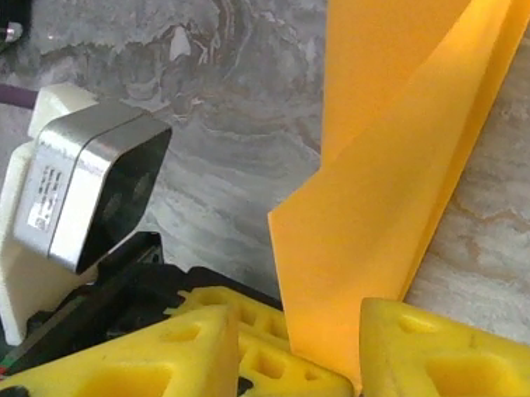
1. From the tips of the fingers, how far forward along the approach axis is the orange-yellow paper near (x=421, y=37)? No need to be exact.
Looks like 0.09m.
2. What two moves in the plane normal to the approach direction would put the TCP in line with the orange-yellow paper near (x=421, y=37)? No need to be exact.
Adjust 0.04m to the right and 0.02m up.
